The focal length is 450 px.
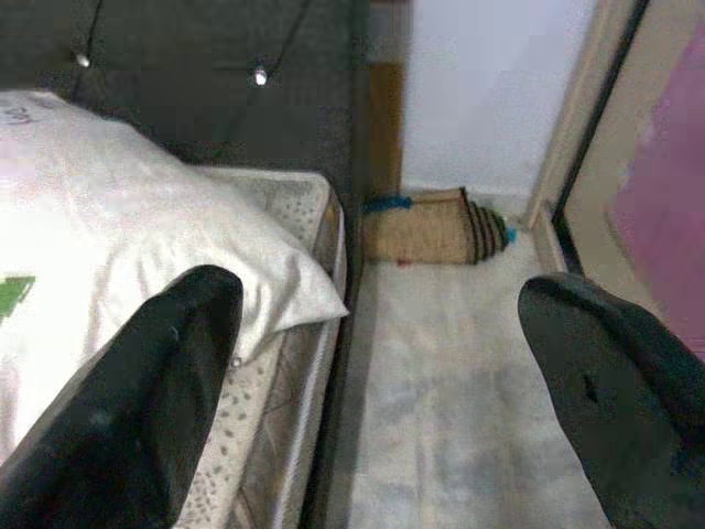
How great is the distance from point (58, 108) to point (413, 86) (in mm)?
727

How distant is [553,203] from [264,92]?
0.77m

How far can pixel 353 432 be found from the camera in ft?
2.78

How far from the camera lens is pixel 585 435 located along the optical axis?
0.08m

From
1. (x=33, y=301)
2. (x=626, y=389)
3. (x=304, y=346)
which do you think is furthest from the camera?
(x=304, y=346)

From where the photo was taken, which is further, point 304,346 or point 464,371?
point 464,371

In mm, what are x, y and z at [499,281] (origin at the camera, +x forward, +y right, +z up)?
(1097, 357, -40)

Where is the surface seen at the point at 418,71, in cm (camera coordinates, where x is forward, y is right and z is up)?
(101.2, 14.6, 44.1)

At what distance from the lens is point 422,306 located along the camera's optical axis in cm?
104.4

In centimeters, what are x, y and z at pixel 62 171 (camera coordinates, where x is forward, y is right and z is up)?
(46.1, -30.2, 9.7)

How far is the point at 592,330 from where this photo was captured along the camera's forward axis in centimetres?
7.4

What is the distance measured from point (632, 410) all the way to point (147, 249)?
0.42 m

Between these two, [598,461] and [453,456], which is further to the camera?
[453,456]

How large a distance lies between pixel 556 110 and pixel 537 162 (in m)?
0.14

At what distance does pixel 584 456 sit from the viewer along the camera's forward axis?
7.9cm

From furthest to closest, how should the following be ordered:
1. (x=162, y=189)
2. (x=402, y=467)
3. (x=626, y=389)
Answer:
(x=402, y=467)
(x=162, y=189)
(x=626, y=389)

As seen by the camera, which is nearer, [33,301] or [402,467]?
[33,301]

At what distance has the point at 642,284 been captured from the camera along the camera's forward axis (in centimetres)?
72.3

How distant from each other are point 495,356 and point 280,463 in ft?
2.02

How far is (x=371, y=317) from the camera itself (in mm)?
1022

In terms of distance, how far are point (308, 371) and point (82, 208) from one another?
1.007ft

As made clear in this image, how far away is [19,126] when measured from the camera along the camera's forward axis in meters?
0.51

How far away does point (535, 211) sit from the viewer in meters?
1.18
